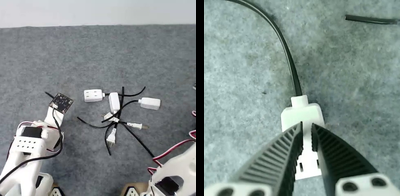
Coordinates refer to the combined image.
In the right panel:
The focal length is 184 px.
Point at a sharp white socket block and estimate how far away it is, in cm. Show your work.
Position in the image: (302, 118)
Opposite edges: (297, 96), (313, 176)
Size in pixels = √((313 − 297)² + (176 − 96)²) = 82 px
Real size ≈ 5.4 cm
Depth = focal length × real size / size in pixels = 184 × 5.4 / 82 = 12.1 cm
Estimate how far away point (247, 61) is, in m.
0.126
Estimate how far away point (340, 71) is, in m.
0.123
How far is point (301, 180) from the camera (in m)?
0.138
